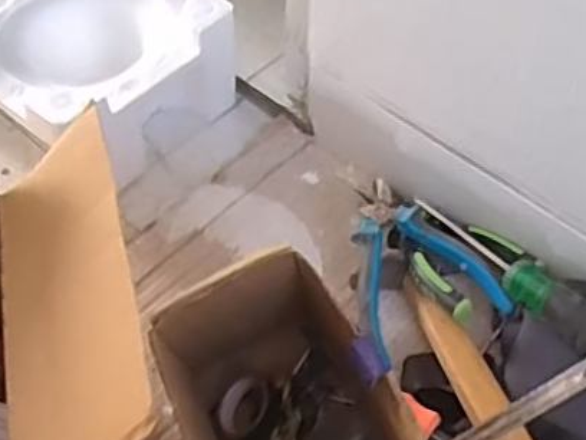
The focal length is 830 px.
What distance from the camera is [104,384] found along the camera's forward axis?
0.403 metres

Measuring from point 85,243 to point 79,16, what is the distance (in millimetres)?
367

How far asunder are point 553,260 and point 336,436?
222 millimetres

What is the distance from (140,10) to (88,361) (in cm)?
43.8

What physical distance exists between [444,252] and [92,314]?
1.034 feet

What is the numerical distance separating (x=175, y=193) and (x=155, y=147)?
5.7 cm

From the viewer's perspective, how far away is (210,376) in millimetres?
607

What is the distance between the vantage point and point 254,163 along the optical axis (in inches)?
30.14

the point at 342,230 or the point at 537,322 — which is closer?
the point at 537,322

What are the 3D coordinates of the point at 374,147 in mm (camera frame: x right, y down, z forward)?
(72, -64, 730)

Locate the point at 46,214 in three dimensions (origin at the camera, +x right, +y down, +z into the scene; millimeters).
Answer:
(-142, -3, 481)

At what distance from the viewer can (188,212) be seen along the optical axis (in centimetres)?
73.6

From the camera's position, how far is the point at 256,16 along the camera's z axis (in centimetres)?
85.9

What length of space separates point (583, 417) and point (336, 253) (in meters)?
0.230

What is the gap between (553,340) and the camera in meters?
0.593

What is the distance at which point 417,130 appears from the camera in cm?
67.5

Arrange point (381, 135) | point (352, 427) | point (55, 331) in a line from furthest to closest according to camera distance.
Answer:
1. point (381, 135)
2. point (352, 427)
3. point (55, 331)

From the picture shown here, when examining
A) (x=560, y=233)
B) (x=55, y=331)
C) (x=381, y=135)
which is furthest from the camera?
(x=381, y=135)

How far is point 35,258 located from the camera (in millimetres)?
473

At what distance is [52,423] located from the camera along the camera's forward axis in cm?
42.5

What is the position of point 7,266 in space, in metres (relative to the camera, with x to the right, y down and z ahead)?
(-0.166, 0.027, 0.488)

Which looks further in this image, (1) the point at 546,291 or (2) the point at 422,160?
(2) the point at 422,160
